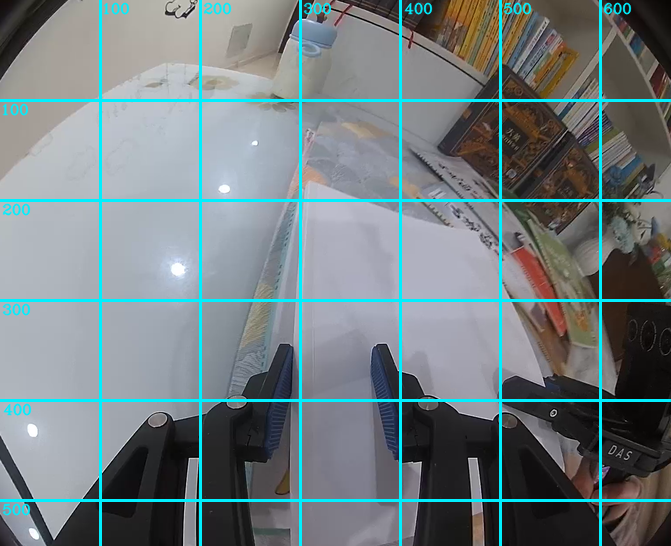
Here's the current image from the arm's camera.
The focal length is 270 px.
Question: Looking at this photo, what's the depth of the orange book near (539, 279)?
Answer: Looks like 12.1 inches.

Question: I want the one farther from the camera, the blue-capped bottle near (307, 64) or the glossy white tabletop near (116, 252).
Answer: The blue-capped bottle lies farther out.

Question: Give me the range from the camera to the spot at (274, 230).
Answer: It's about 7.6 inches away.

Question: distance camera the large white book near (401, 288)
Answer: About 6.5 inches from the camera.

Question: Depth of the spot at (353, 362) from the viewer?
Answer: The spot at (353, 362) sits about 5.1 inches away.

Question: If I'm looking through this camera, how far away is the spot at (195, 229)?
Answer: The camera is 6.6 inches from the spot at (195, 229).

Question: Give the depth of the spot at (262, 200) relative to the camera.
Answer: Roughly 8.1 inches.

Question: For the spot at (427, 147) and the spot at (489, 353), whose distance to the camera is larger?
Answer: My answer is the spot at (427, 147).

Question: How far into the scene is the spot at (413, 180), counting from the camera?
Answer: The camera is 12.5 inches from the spot at (413, 180).

